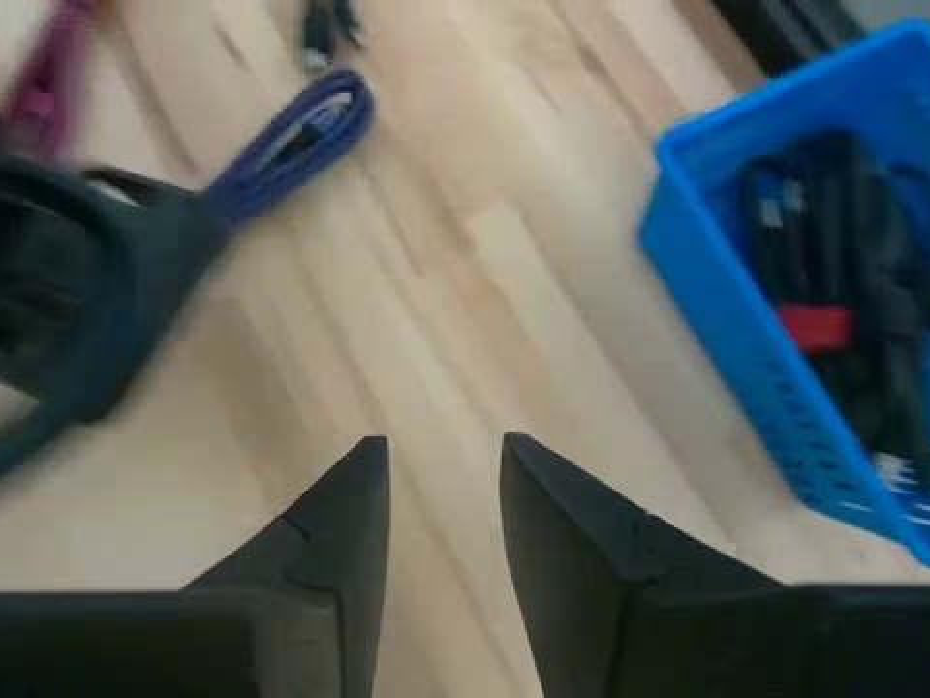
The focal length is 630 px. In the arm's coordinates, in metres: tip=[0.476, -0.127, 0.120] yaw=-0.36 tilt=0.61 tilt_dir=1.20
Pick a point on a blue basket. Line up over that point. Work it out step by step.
Blue basket: pixel (896, 90)
Spot straight below the gripper: (417, 489)
Gap right in the picture ≈ 0.175 m
Gap up in the picture ≈ 0.141 m
Picture right, in the arm's axes = (cos(yaw), sin(yaw)) = (cos(-0.36), sin(-0.36)) = (0.936, -0.352)
Picture up, in the arm's axes = (-sin(yaw), cos(yaw)) = (0.352, 0.936)
Move = gap right × picture right + gap up × picture up = 0.175 × (0.936, -0.352) + 0.141 × (0.352, 0.936) = (0.213, 0.070) m
Target = tip + move = (0.476, -0.127) + (0.213, 0.070) = (0.689, -0.057) m
Length of the move = √(0.213² + 0.070²) = 0.224 m
Lined up before the move (within 0.02 m)? 0.224 ≥ 0.02, so no
